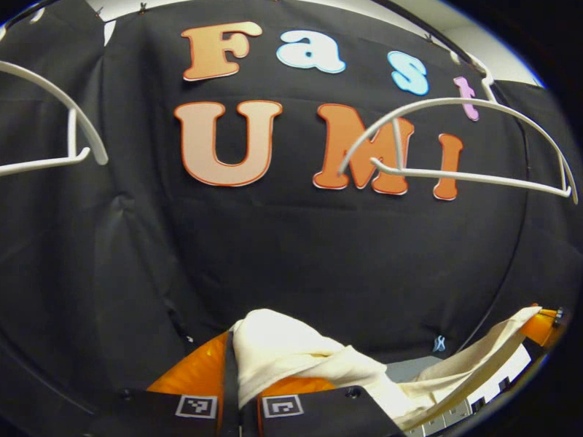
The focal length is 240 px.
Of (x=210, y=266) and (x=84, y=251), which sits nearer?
(x=84, y=251)

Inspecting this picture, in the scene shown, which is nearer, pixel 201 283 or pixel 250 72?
pixel 250 72

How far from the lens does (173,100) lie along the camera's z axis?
59.9 cm

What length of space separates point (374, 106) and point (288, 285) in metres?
0.774

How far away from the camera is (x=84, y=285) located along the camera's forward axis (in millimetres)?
452

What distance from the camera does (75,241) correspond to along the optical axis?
44.6 centimetres

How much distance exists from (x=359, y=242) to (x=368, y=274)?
0.156 meters

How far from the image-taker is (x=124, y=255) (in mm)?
638

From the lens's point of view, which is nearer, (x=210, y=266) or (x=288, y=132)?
(x=288, y=132)

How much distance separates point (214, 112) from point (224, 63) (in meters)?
0.210

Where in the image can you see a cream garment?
(299,358)

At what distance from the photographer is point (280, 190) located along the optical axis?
72.2 cm

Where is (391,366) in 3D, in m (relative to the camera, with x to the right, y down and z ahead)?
(0.660, 0.950, 1.015)

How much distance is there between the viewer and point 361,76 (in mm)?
639

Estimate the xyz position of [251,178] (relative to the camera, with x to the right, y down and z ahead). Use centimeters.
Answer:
(-11.9, -14.0, 70.0)

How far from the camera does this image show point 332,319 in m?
0.876

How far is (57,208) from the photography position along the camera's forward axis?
1.272ft

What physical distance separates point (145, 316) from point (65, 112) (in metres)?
0.872
